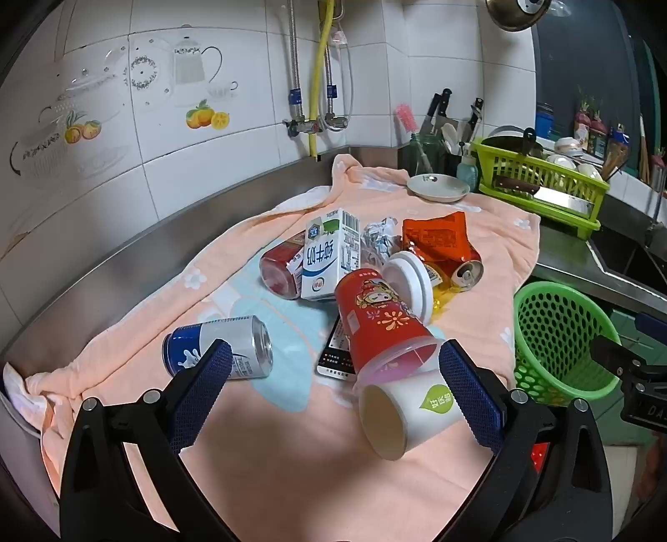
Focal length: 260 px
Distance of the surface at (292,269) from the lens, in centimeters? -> 32.3 centimeters
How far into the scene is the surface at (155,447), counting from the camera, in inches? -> 1.7 inches
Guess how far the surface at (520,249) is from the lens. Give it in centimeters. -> 41.8 centimeters
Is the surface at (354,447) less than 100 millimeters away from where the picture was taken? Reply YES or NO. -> NO
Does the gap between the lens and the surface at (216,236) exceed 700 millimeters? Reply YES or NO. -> NO
